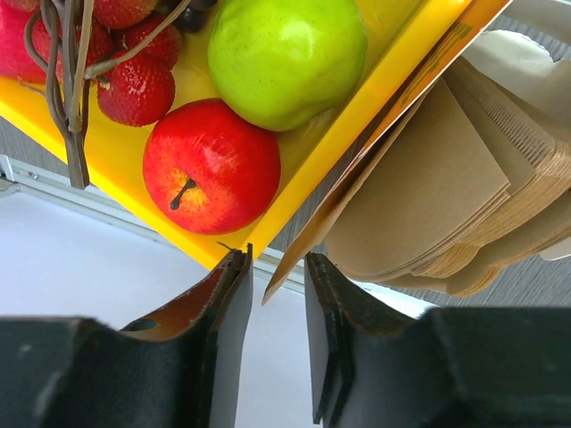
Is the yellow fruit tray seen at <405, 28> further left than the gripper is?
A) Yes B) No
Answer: B)
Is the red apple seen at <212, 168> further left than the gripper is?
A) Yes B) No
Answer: A)
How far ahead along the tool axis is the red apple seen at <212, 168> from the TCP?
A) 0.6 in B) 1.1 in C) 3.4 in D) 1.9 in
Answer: D)
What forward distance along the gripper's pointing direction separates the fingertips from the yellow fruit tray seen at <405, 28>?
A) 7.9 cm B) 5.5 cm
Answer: B)
